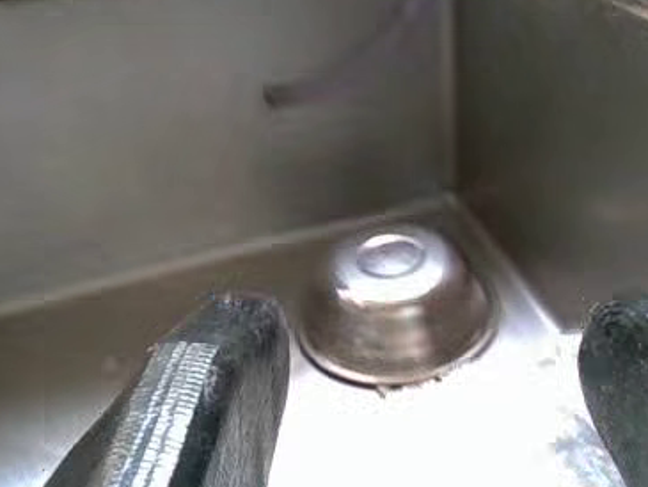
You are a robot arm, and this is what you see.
### Estimate the camera's range to pixel (52, 358).
~0.51 m

### Now determine: pixel (384, 246) or pixel (391, 221), which is farther from the camera?
Pixel (391, 221)

### Quick one: pixel (554, 271) or pixel (414, 194), which is farther out from the camera?
Pixel (414, 194)

### So how far is pixel (391, 221) from pixel (94, 125)?
~0.23 m

### Depth reading at pixel (94, 125)?
~0.50 m

### distance from camera to pixel (260, 87)?
~0.51 m

### What's the as-the-crow-flies distance from pixel (554, 271) to pixel (384, 246)?
~0.12 m

